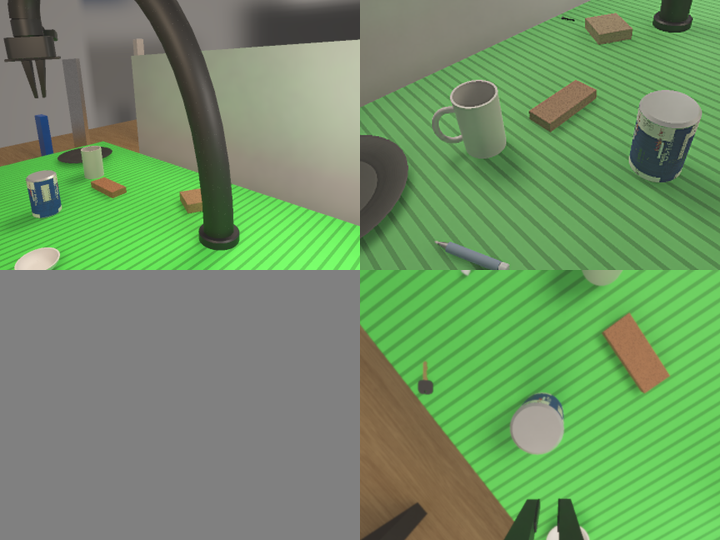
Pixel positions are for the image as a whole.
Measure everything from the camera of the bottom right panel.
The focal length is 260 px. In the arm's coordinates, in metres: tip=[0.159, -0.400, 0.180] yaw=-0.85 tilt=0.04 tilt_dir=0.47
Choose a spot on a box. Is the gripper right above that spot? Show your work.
Box: at (635, 353)
Where the gripper would land: (556, 421)
Offset right in the image ≈ 0.128 m
Offset up in the image ≈ 0.090 m
Image right, in the arm's axes = (cos(yaw), sin(yaw)) = (cos(-0.85), sin(-0.85)) = (0.660, -0.751)
Image up, in the arm's axes = (-sin(yaw), cos(yaw)) = (0.751, 0.660)
Move = offset right · image right + offset up · image up = 0.128 · (0.660, -0.751) + 0.090 · (0.751, 0.660) = (0.152, -0.037) m
Target = tip + move = (0.159, -0.400) + (0.152, -0.037) = (0.311, -0.437) m
Length of the move = √(0.152² + (-0.037)²) = 0.156 m
Lined up (within 0.02 m)? 0.156 ≥ 0.02, so no
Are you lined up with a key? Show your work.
Key: at (425, 383)
Where the gripper would land: (556, 421)
Offset right in the image ≈ -0.227 m
Offset up in the image ≈ 0.046 m
Image right, in the arm's axes = (cos(yaw), sin(yaw)) = (cos(-0.85), sin(-0.85)) = (0.660, -0.751)
Image up, in the arm's axes = (-sin(yaw), cos(yaw)) = (0.751, 0.660)
Move = offset right · image right + offset up · image up = -0.227 · (0.660, -0.751) + 0.046 · (0.751, 0.660) = (-0.115, 0.201) m
Target = tip + move = (0.159, -0.400) + (-0.115, 0.201) = (0.044, -0.199) m
Length of the move = √((-0.115)² + 0.201²) = 0.232 m
Lined up (within 0.02 m)? 0.232 ≥ 0.02, so no
